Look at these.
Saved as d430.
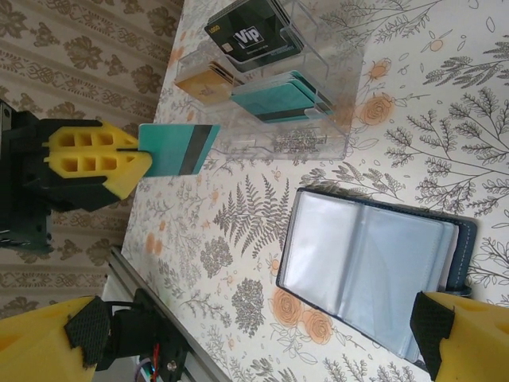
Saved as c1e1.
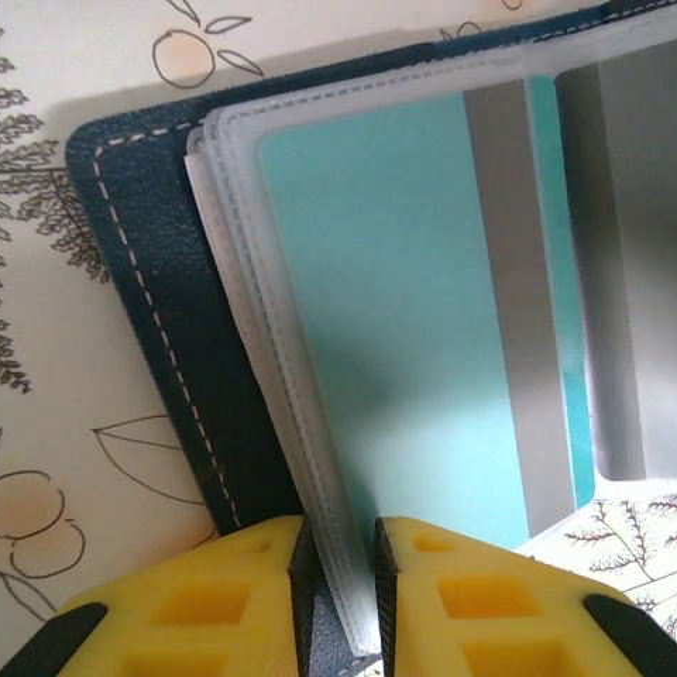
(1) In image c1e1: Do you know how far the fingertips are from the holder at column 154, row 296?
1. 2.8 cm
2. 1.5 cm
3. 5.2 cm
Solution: 3
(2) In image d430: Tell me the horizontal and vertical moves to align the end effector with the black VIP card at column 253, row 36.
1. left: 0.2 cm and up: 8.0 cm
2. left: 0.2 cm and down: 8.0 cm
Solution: 1
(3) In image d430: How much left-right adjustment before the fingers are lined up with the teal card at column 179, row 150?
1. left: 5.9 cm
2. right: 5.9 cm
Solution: 1
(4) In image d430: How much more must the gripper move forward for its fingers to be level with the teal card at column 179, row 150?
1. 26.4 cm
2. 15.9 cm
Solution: 2
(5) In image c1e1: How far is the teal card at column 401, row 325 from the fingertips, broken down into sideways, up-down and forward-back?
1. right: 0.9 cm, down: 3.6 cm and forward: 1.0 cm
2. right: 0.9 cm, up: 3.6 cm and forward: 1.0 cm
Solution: 2
